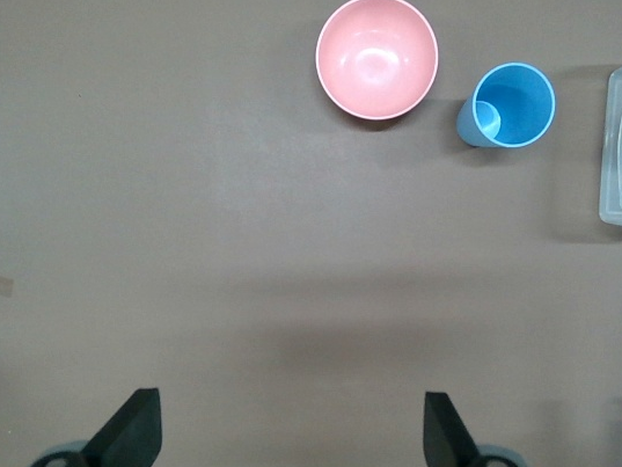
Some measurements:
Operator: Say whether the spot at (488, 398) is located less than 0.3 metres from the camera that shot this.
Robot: no
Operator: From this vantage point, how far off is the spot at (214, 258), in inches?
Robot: Looks like 22.4 inches.
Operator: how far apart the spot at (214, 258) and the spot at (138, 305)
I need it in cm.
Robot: Around 11.6 centimetres, point to point.
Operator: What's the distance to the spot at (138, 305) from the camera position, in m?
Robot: Depth: 0.576 metres.
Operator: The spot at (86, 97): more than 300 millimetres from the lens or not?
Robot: yes
